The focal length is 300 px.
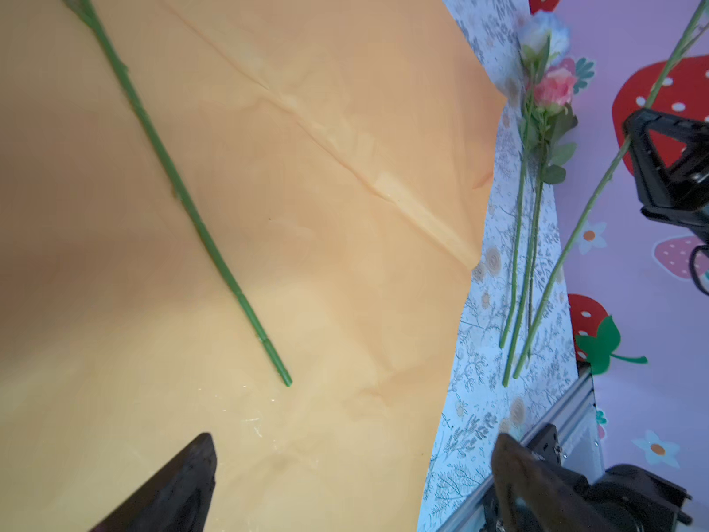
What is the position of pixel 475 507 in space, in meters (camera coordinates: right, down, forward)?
(0.143, 0.266, 0.337)

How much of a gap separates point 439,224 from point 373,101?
0.14 m

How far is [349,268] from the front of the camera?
0.26m

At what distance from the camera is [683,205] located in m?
0.25

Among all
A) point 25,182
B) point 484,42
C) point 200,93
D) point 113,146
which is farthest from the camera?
point 484,42

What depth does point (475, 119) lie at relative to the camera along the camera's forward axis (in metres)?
0.40

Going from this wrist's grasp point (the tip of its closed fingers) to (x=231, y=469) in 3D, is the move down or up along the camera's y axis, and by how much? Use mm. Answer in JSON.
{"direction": "down", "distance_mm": 70}

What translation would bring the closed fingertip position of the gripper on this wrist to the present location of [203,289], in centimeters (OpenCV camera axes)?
(-9.7, -4.0, 9.9)

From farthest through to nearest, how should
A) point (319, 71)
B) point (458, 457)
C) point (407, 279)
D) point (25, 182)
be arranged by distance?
1. point (458, 457)
2. point (407, 279)
3. point (319, 71)
4. point (25, 182)

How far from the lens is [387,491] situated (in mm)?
258

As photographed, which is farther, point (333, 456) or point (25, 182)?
point (333, 456)

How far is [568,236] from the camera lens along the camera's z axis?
0.59m

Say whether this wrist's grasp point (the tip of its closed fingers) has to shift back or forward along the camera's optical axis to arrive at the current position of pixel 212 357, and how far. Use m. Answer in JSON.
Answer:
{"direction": "forward", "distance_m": 0.098}

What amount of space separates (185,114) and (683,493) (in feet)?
1.79

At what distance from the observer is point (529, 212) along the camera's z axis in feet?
1.58

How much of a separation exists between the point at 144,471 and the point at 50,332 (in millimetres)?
86

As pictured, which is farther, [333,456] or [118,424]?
[333,456]

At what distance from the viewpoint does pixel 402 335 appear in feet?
0.94

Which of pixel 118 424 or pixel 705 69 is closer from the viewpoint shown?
pixel 118 424

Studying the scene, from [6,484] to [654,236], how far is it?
30.21 inches

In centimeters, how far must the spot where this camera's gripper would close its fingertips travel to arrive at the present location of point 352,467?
18.1

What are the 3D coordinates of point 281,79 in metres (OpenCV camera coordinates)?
(-0.057, -0.135, 0.236)

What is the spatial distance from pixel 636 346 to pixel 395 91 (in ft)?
1.95

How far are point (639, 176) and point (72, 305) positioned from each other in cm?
43.8

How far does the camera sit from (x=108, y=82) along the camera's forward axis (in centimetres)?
17.3

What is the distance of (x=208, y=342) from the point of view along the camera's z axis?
0.19m

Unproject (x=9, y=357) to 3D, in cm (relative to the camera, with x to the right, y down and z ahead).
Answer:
(-16.4, 4.0, 14.0)
